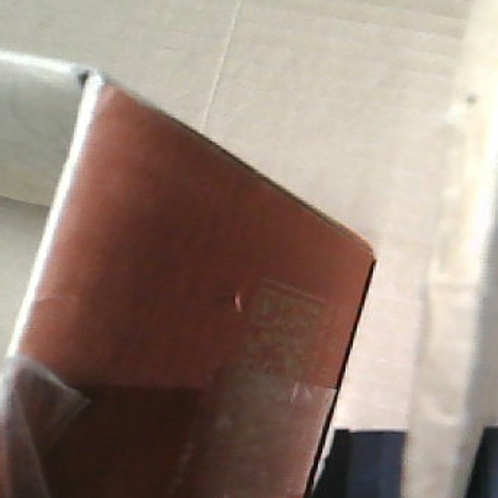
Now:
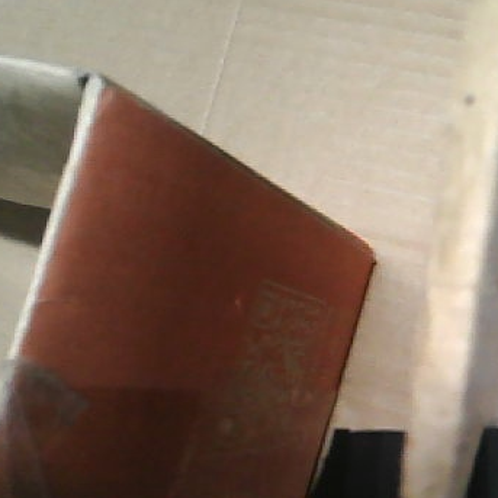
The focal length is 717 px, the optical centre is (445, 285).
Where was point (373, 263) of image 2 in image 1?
[374, 262]
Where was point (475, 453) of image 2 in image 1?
on the gripper
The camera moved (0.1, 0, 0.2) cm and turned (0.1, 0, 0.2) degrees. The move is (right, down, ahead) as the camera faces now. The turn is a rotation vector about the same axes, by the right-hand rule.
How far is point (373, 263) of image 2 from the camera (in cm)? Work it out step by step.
Same point in image 1: (374, 262)
Lens distortion: small
Without the rotation = (374, 262) rotated by (-0.1, 0, -0.2) degrees = (374, 264)
Shift in x = 374 - 373 = 1 px, too small to triangulate
Estimated depth ≈ 27.5 cm
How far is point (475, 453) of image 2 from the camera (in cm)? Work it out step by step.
Same point in image 1: it moves with the camera, so can't triangulate
Estimated depth ≈ 9.8 cm
